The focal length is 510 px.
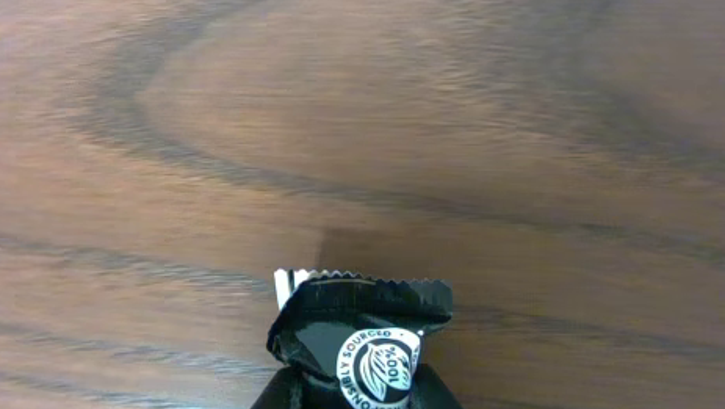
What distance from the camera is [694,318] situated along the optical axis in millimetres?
96

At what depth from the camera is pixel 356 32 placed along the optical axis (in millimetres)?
112

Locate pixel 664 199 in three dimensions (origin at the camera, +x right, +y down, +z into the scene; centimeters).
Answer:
(5.9, -0.1, 10.0)

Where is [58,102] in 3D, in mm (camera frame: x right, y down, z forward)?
(-71, -24, 116)

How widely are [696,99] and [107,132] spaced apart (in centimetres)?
12.5

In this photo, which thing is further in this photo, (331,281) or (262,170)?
(262,170)

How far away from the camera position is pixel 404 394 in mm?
79

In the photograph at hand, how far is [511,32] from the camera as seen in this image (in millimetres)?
108

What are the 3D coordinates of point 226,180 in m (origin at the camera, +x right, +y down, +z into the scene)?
(-0.030, -0.005, 0.109)

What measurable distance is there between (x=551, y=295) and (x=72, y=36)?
0.399 ft

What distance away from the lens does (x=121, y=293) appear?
0.108 meters

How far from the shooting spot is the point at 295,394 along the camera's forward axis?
8.1 centimetres

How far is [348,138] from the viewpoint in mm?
108

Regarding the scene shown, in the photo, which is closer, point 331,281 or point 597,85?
point 331,281

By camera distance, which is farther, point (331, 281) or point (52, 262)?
point (52, 262)

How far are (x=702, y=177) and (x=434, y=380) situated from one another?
0.066 metres

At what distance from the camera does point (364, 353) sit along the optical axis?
0.263 feet

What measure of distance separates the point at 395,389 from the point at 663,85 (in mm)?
80

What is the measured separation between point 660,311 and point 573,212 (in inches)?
0.96

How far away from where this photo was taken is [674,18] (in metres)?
0.105

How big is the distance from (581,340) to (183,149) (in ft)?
0.299
